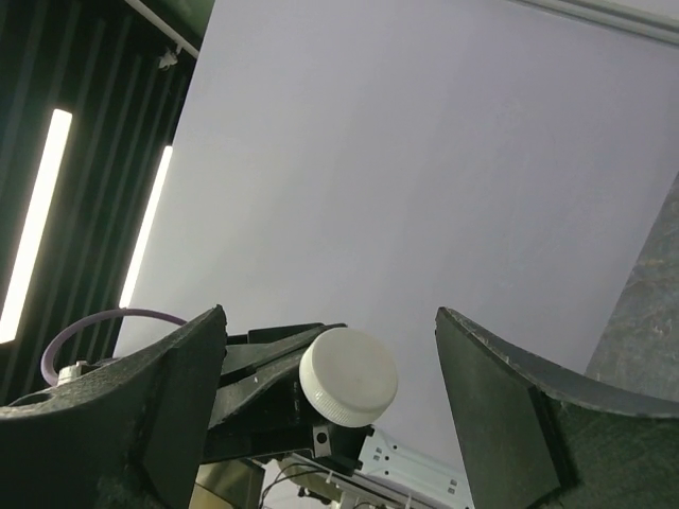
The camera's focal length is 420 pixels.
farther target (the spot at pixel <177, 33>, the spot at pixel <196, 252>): spot at pixel <177, 33>
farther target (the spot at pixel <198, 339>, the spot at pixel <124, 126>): spot at pixel <124, 126>
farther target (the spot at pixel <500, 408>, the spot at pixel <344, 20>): spot at pixel <344, 20>
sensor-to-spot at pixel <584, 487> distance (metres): 0.064
